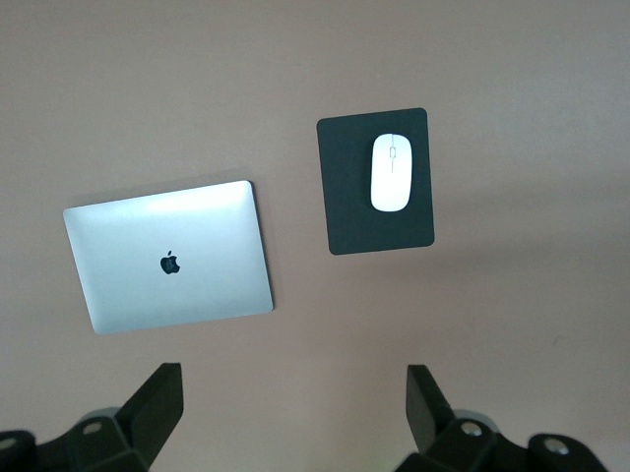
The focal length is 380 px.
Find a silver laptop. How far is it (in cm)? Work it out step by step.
Location: (173, 258)
Edges: (79, 274), (262, 245)
Size in pixels = sqrt((262 - 79)^2 + (274 - 245)^2) = 185 px
Real size: about 30.4 cm
Distance from the camera = focal length * real size / size in pixels = 380 * 30.4 / 185 = 62.4 cm
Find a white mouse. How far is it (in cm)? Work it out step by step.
Location: (390, 192)
Edges: (391, 134), (391, 210)
Size in pixels = 210 - 134 = 76 px
Real size: about 11.2 cm
Distance from the camera = focal length * real size / size in pixels = 380 * 11.2 / 76 = 56.0 cm
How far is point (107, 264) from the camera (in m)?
0.61
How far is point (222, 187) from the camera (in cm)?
58.2
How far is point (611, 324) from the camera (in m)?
0.61
